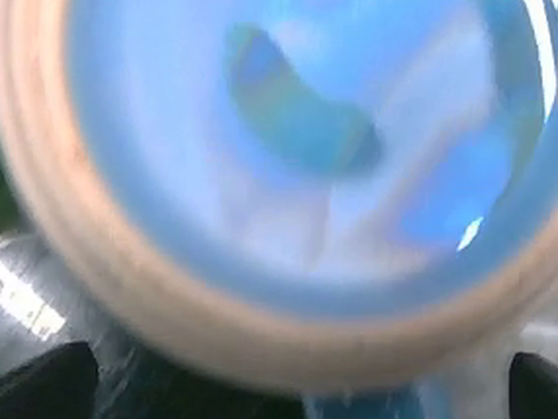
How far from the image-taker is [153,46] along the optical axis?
92mm

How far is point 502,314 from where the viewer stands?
96 millimetres

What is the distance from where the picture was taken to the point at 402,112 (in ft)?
0.306

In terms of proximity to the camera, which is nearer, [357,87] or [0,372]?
[357,87]

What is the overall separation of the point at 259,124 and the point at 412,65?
0.065 feet

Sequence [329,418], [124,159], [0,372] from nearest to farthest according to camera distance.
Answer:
[124,159], [329,418], [0,372]

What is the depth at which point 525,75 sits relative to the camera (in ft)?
0.312

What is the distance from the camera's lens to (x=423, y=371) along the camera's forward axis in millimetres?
96

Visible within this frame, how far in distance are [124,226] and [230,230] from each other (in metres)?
0.012

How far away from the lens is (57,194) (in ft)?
0.297

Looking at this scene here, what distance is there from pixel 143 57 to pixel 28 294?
13.4 cm

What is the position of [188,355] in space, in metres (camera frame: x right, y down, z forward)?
(-0.011, 0.018, 0.096)

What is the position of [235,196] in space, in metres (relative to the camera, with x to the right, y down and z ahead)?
(-0.005, -0.001, 0.092)

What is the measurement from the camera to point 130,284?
3.62 inches

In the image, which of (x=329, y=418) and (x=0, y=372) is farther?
(x=0, y=372)

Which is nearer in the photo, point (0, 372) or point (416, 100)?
point (416, 100)

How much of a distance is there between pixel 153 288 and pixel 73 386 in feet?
0.194

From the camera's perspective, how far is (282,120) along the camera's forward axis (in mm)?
92

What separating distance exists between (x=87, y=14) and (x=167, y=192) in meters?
0.022

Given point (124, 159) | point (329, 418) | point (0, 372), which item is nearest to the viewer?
point (124, 159)

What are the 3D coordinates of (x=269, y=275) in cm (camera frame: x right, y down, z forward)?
(-0.1, 0.8, 9.2)

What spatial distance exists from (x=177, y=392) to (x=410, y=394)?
0.115 meters

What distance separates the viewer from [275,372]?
94 mm
